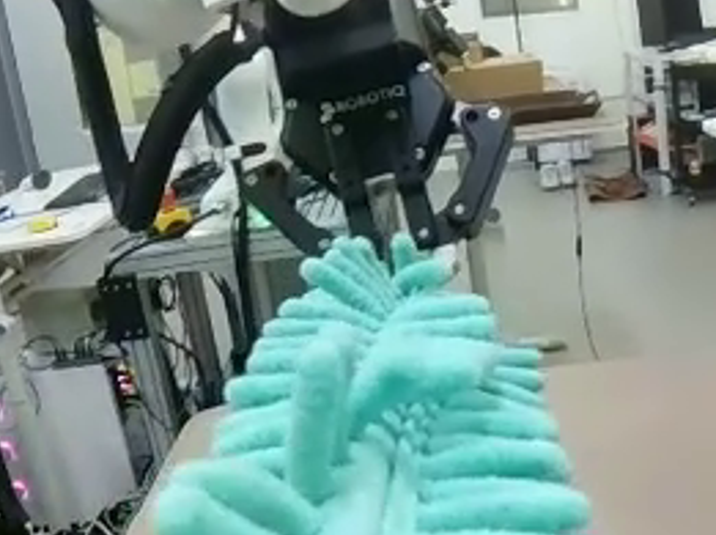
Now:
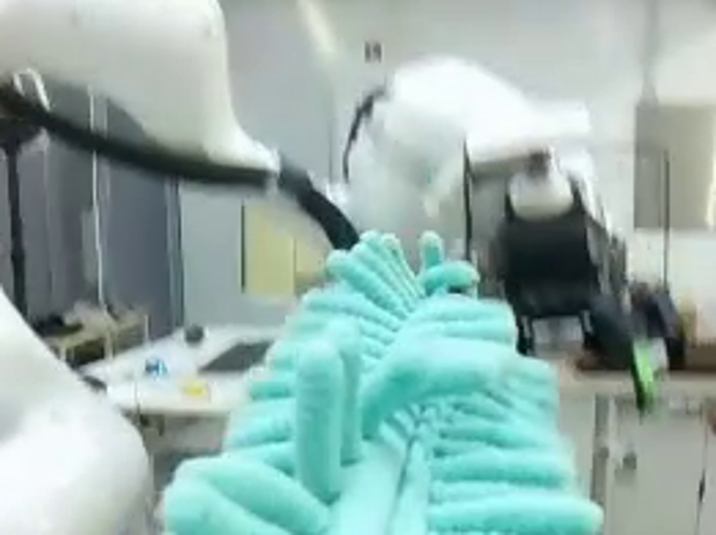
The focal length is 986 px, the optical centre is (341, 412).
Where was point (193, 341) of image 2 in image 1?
[41, 186]
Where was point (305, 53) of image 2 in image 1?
out of view
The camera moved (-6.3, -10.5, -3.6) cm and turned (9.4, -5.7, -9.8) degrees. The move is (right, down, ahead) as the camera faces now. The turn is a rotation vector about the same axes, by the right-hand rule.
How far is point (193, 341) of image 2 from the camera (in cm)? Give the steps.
In image 1: (41, 186)
Lens distortion: too large to triangulate
Depth by eye ≈ 297.3 cm
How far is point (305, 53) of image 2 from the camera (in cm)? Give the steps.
In image 1: out of view, so can't triangulate
Depth by eye ≈ 549.0 cm
